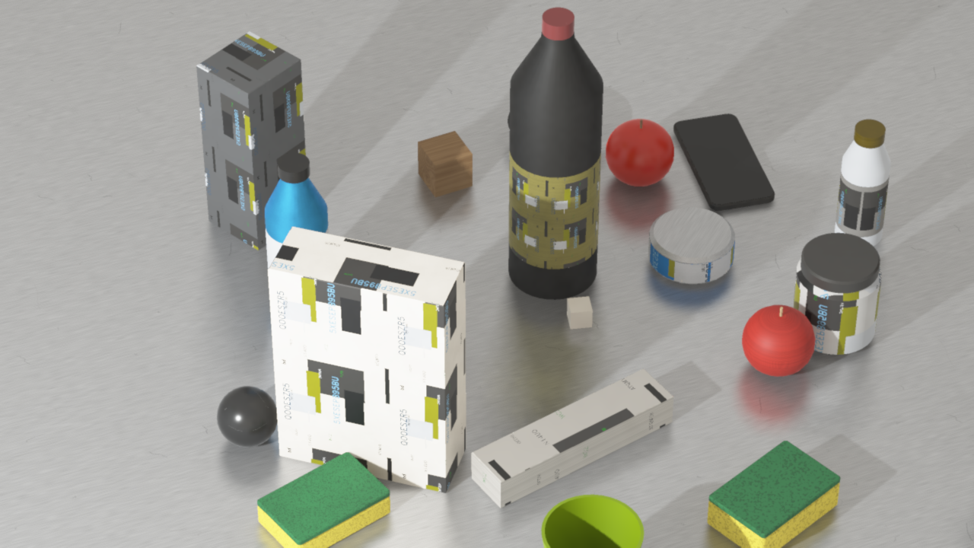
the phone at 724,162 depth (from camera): 3.0 m
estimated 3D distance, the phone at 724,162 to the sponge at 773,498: 0.5 m
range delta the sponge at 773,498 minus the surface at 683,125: -0.4 m
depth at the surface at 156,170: 3.0 m
